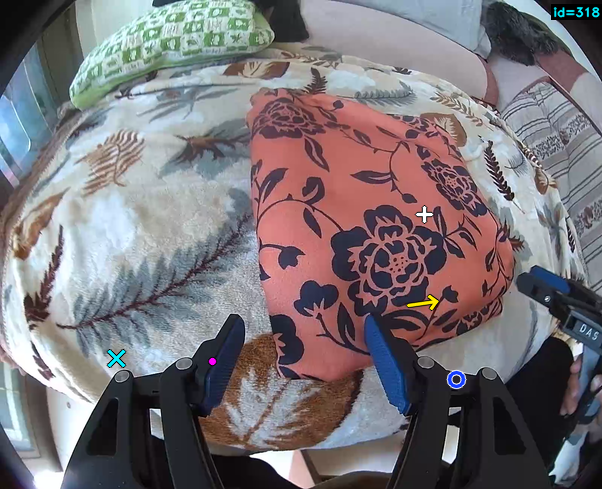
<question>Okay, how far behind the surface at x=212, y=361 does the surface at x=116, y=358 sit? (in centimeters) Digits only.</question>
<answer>4.8</answer>
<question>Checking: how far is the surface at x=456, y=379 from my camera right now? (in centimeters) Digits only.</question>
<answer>6.5</answer>
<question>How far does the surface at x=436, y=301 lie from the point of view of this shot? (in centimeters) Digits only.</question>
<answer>13.8</answer>
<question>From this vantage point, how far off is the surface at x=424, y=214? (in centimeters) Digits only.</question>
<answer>15.7</answer>
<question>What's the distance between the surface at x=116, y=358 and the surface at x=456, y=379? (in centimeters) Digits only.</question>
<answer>21.8</answer>
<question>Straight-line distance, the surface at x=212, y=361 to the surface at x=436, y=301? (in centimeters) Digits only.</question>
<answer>13.9</answer>
